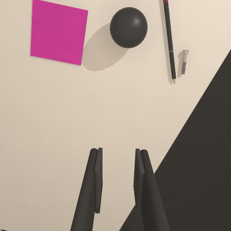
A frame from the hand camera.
What's the spatial distance between the surface at (223, 23) and the bolt at (184, 60)? Measure in cm. No need to be exact. Tell me briefly. Around 8 centimeters.
The bolt at (184, 60) — depth? Measure in cm. No need to be exact. Tell me briefly. 34 centimeters.
Is the surface at (139, 141) more in the foreground than the ball at (128, 27)? no
As seen in the photo, which lies farther from the camera: the surface at (128, 174) or the pencil at (169, 39)? Tell me briefly. the surface at (128, 174)
Seen from the camera, which is farther off, the surface at (72, 162) or the tile at (57, 32)? Tell me briefly. the surface at (72, 162)
From the camera, how far is the surface at (161, 152)? Measure in cm. No need to be exact. Tell me briefly. Looks like 41 centimeters.
is the surface at (223, 23) further away than 60 centimeters from cam no
